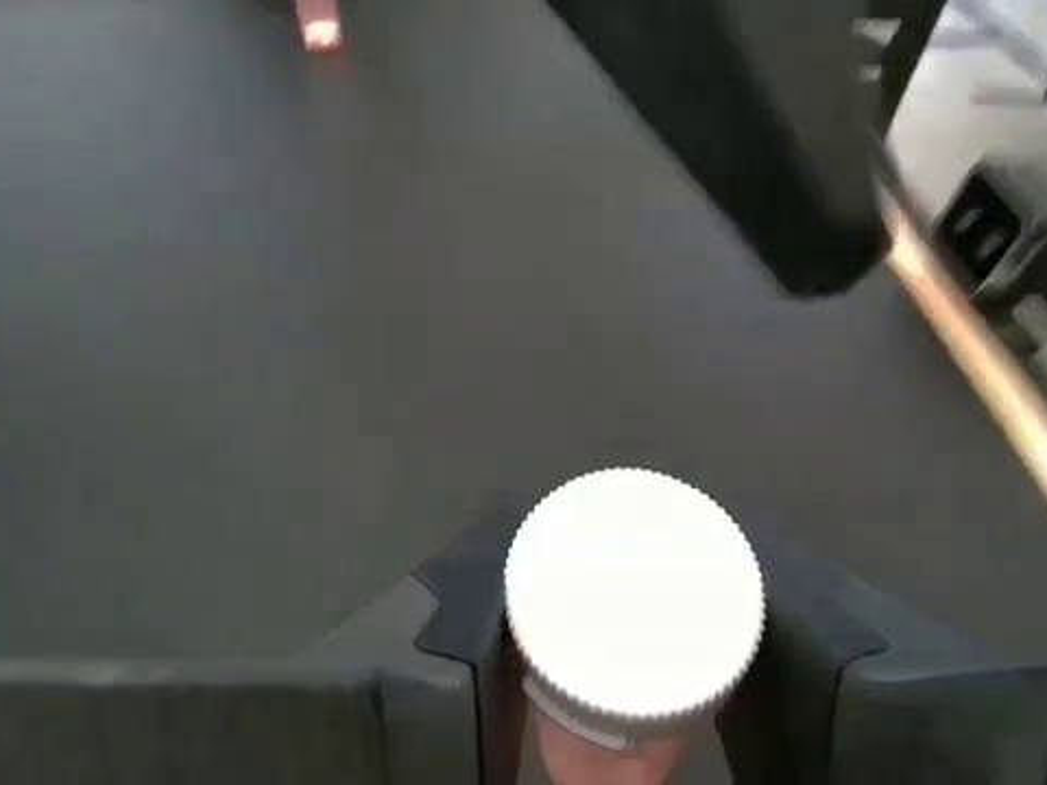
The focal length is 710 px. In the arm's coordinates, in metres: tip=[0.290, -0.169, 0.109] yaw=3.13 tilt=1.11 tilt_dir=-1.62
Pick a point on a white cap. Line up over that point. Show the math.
White cap: at (631, 589)
Going straight down, the gripper lands at: (603, 522)
Gap right in the picture ~ -0.002 m
Gap up in the picture ~ -0.023 m
Picture right, in the arm's axes = (cos(yaw), sin(yaw)) = (cos(3.13), sin(3.13)) = (-1.000, 0.012)
Picture up, in the arm's axes = (-sin(yaw), cos(yaw)) = (-0.012, -1.000)
Move = gap right * picture right + gap up * picture up = -0.002 * (-1.000, 0.012) + (-0.023) * (-0.012, -1.000) = (0.002, 0.023) m
Target = tip + move = (0.290, -0.169) + (0.002, 0.023) = (0.292, -0.146) m
Distance to move = sqrt(0.002**2 + 0.023**2) = 0.023 m
Lined up before moving (within 0.02 m)? 0.023 >= 0.02, so no
